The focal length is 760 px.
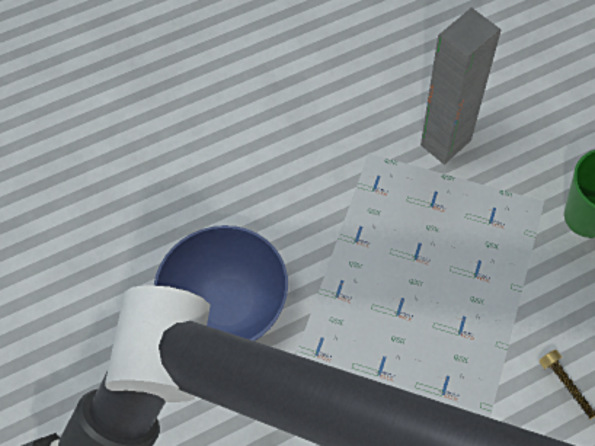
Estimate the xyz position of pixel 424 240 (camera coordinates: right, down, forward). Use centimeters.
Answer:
(14.1, 2.0, 83.7)

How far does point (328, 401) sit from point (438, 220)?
0.46m

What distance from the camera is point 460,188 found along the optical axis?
86.4 centimetres

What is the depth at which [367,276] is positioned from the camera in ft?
2.70

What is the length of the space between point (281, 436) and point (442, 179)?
0.34m

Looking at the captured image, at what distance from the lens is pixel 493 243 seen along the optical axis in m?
0.83

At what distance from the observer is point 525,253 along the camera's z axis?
0.82m

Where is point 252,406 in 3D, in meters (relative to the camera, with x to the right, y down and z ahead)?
(-0.027, 0.110, 0.453)

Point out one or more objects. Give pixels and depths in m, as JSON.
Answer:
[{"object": "bolt", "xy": [566, 381], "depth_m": 0.742}, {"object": "box", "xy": [458, 83], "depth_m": 0.745}]

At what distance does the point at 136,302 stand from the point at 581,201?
18.75 inches

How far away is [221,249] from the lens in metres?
0.82

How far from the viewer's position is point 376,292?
81.3cm

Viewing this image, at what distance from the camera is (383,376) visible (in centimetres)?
77.1

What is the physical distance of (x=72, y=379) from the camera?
793 millimetres
